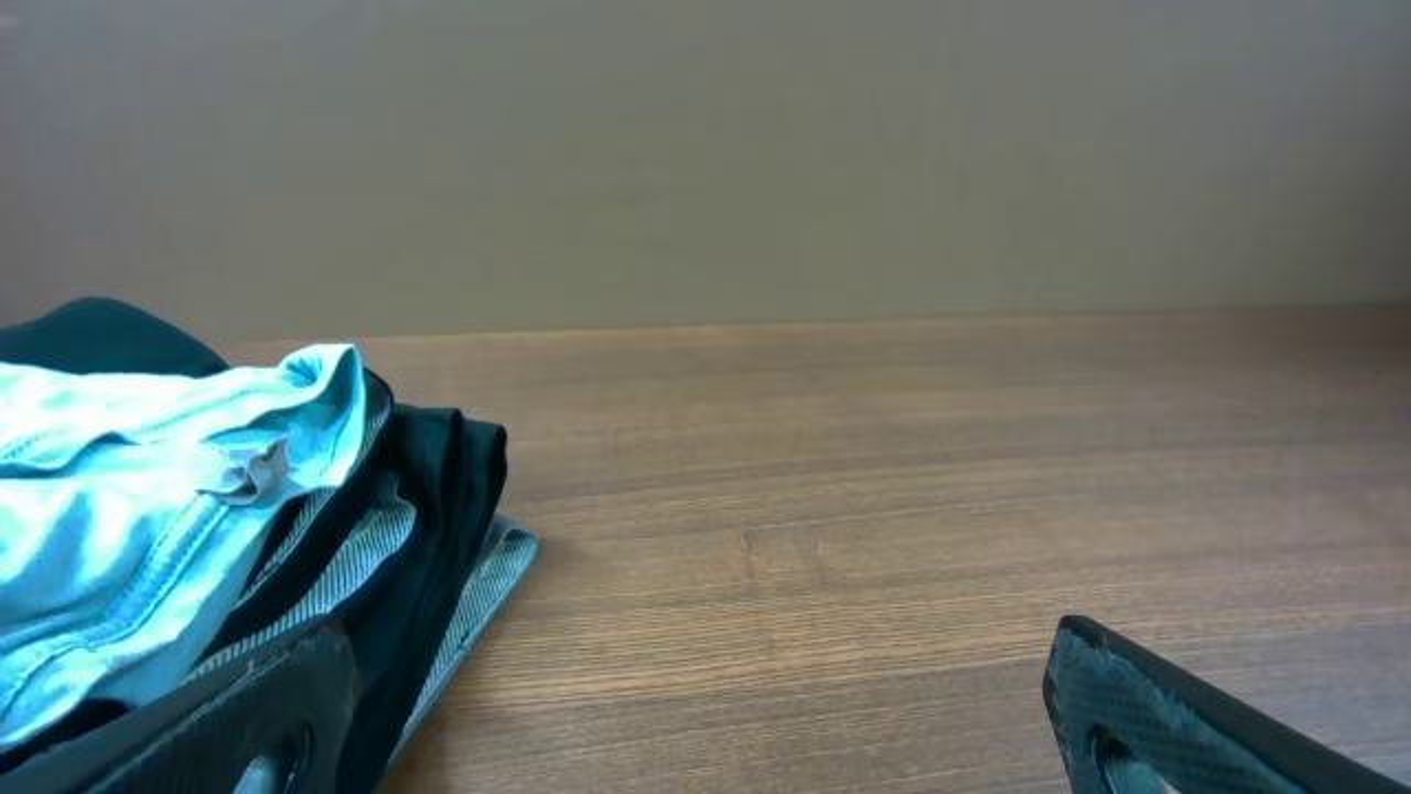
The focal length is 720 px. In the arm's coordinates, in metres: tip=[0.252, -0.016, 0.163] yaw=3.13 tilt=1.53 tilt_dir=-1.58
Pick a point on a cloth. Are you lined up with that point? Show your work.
Cloth: at (135, 451)
Going straight down, the gripper lands: below the picture
Offset right in the picture ≈ -0.182 m
Offset up in the picture ≈ 0.124 m
Picture right, in the arm's axes = (cos(yaw), sin(yaw)) = (cos(3.13), sin(3.13)) = (-1.000, 0.012)
Picture up, in the arm's axes = (-sin(yaw), cos(yaw)) = (-0.012, -1.000)
Move = offset right · picture right + offset up · picture up = -0.182 · (-1.000, 0.012) + 0.124 · (-0.012, -1.000) = (0.181, -0.126) m
Goal = tip + move = (0.252, -0.016) + (0.181, -0.126) = (0.433, -0.142) m
Distance to move = √(0.181² + (-0.126)²) = 0.221 m
Lined up (within 0.02 m)? 0.221 ≥ 0.02, so no
